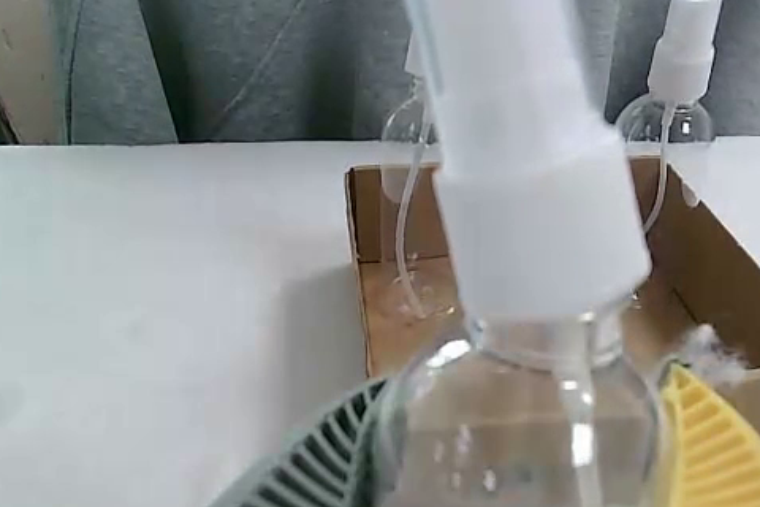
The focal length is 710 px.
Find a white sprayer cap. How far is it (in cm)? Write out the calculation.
Position in the image: (684, 49)
Endpoints: (663, 32), (712, 43)
Size in the image = √((712 - 663)² + (43 - 32)²) = 50 px
Actual size ≈ 1.9 cm
Depth = focal length · actual size / size in the image = 710 · 1.9 / 50 = 27.0 cm
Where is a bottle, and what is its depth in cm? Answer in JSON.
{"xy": [520, 446], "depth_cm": 9.6}
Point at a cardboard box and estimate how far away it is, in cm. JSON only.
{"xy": [706, 282], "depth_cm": 33.5}
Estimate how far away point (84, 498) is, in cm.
27.5
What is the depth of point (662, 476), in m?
0.101
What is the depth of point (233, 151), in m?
0.511
